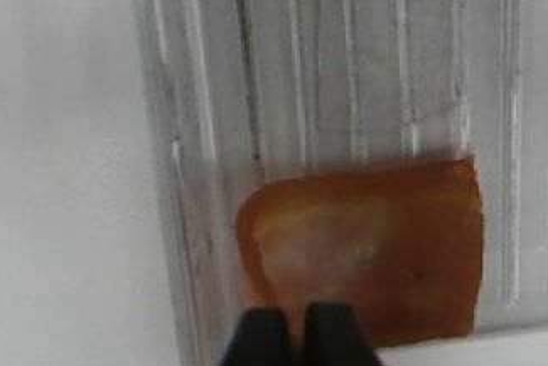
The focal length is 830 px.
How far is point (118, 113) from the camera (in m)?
0.17
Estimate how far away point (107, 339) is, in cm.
18.7
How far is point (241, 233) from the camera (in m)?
0.17
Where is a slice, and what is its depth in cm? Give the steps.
Pixel: (386, 243)
Opposite edges: (246, 272), (483, 246)
Size in pixels = sqrt((483 - 246)^2 + (272 - 246)^2) = 238 px
Real size ≈ 5.2 cm
Depth = focal length * real size / size in pixels = 830 * 5.2 / 238 = 18.1 cm
